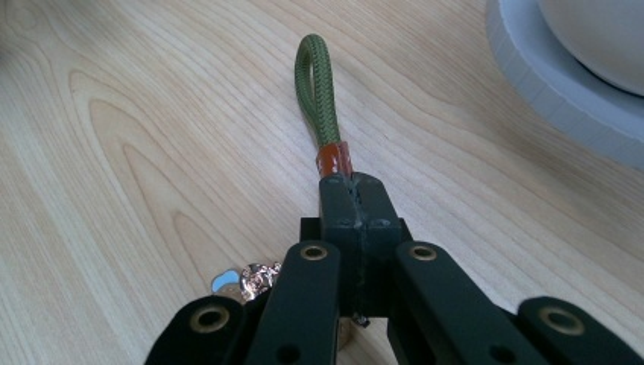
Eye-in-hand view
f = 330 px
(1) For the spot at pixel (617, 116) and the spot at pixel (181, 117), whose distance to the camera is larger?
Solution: The spot at pixel (181, 117).
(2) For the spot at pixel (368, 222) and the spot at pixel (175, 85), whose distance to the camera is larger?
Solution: The spot at pixel (175, 85).
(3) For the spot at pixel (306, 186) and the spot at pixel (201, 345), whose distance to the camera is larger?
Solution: The spot at pixel (306, 186).
